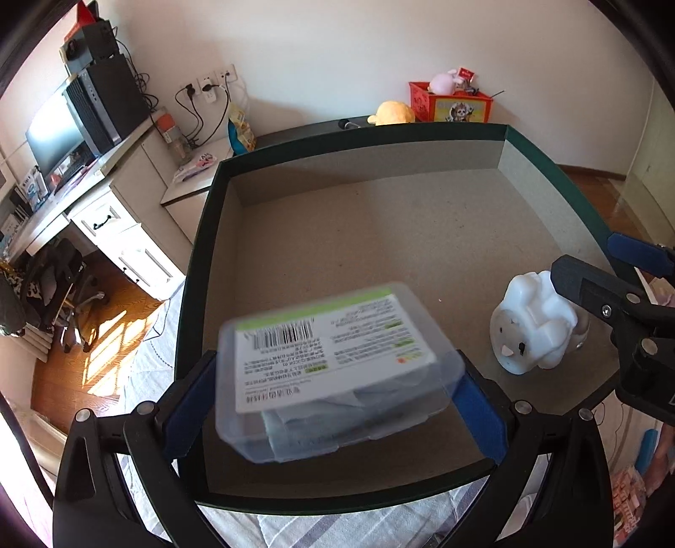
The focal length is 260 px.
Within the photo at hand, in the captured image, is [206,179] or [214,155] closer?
[206,179]

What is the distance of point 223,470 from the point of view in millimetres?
96

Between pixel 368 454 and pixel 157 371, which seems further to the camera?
pixel 157 371

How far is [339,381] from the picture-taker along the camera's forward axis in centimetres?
8.0

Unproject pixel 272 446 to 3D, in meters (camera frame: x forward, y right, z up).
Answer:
(0.074, -0.020, -0.058)

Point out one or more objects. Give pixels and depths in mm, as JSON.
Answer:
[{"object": "white barcode label", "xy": [337, 370], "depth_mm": 83}]

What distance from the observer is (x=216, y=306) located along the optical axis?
14.3 cm

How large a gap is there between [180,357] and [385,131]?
8.46 inches

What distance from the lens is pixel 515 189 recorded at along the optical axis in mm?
202

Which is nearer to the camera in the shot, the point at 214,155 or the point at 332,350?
the point at 332,350

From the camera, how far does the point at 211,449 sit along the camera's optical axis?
0.320 ft

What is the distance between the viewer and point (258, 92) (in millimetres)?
864

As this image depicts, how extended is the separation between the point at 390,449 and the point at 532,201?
0.237 metres

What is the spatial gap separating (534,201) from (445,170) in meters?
0.094

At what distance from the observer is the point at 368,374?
8.1 cm

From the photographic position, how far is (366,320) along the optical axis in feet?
0.324

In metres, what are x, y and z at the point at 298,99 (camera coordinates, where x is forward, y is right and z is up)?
(0.921, -0.143, 0.768)

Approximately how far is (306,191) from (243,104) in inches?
39.98
